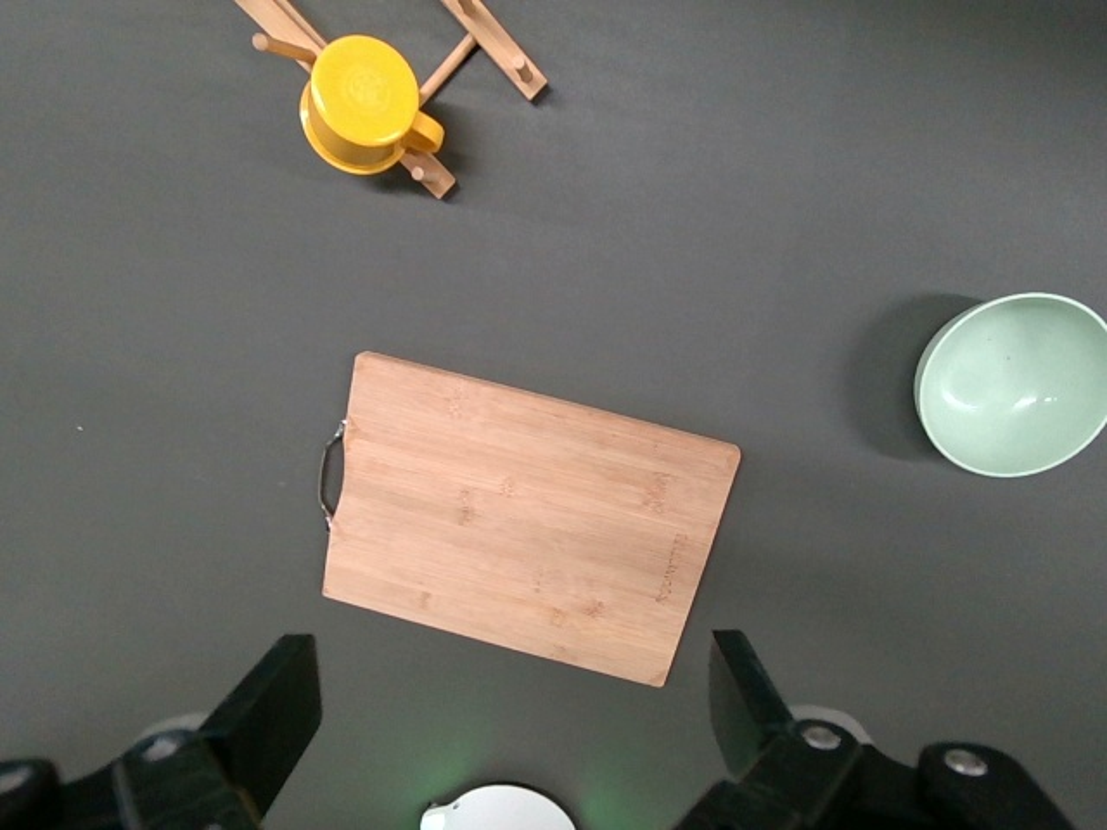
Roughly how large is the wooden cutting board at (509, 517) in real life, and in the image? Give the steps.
Real span ≈ 32.4 cm
Edges: (345, 474), (703, 568)
Span in pixels = √((703 − 345)² + (568 − 474)²) = 370 px
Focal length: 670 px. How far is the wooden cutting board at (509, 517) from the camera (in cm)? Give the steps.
Distance = focal length × real span ÷ span in pixels = 670 × 32.4 ÷ 370 = 58.7 cm
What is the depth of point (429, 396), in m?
0.56
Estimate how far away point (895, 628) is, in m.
0.59
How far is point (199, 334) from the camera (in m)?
0.58
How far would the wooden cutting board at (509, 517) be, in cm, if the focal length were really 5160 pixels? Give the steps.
Distance = focal length × real span ÷ span in pixels = 5160 × 32.4 ÷ 370 = 451.8 cm
